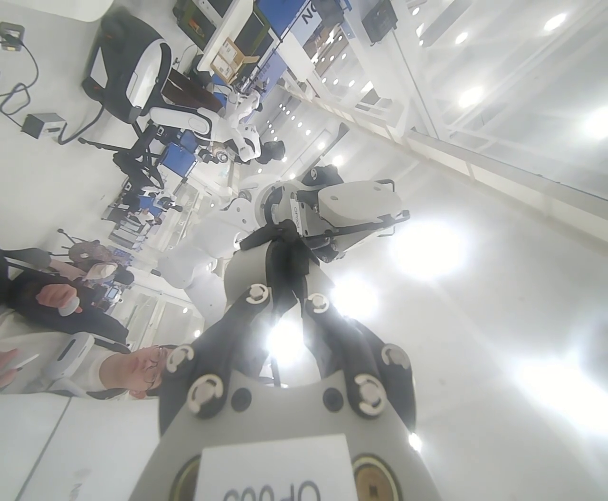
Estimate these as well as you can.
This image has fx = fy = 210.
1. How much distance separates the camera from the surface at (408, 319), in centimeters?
It's roughly 404.6 centimeters from the lens.
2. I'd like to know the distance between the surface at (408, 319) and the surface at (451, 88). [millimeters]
The distance is about 5033 millimeters.
